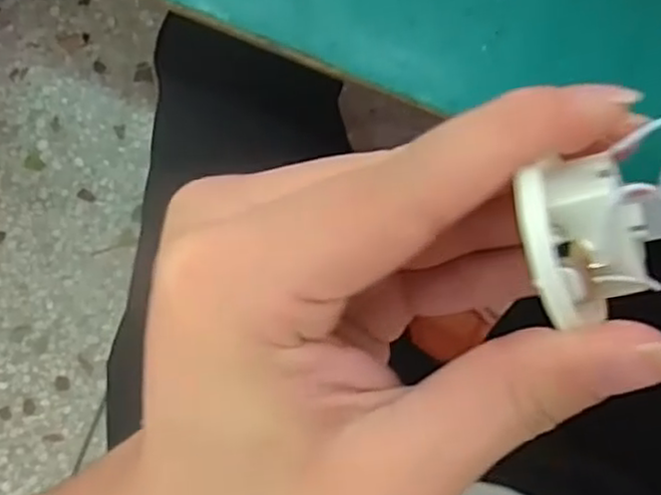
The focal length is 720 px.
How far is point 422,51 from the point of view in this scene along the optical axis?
0.791ft

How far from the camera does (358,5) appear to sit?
24.3 centimetres

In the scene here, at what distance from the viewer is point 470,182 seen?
12.4cm

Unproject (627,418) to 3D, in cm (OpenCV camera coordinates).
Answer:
(14.3, 8.1, 35.0)

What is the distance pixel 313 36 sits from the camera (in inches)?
9.65

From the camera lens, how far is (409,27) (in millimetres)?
242

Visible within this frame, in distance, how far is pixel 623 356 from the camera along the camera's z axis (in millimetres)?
123

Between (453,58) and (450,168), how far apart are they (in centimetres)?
13.1

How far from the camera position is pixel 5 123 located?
3.405ft

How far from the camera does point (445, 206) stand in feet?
0.405

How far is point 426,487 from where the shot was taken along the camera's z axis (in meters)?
0.134

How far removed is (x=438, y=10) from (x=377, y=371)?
5.66 inches

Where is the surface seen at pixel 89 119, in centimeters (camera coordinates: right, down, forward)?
(-34.3, -18.7, 102.6)

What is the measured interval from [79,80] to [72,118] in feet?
0.181

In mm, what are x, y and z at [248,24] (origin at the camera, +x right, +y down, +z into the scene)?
(-28, -78, 247)
